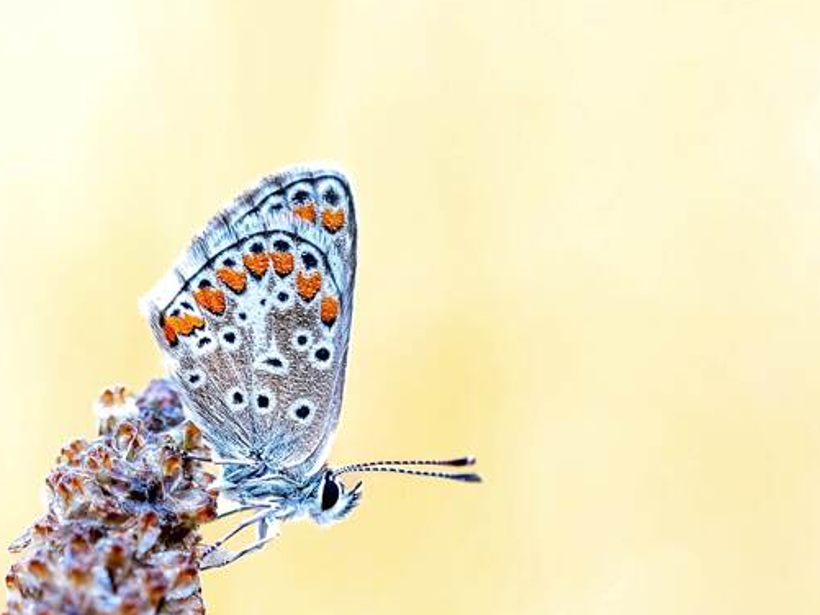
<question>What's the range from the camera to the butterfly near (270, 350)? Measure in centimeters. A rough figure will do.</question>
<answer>11</answer>
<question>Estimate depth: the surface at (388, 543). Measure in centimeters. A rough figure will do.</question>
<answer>14</answer>
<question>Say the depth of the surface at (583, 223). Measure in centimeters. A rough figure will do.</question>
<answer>14</answer>
